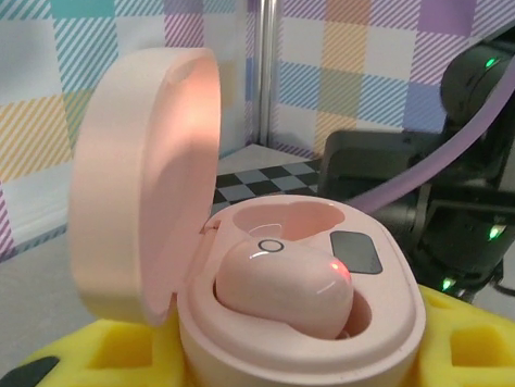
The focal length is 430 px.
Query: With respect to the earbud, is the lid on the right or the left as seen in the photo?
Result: left
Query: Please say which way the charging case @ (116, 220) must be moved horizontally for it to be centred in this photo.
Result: right
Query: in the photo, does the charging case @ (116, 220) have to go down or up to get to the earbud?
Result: down
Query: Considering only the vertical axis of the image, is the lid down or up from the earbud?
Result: up
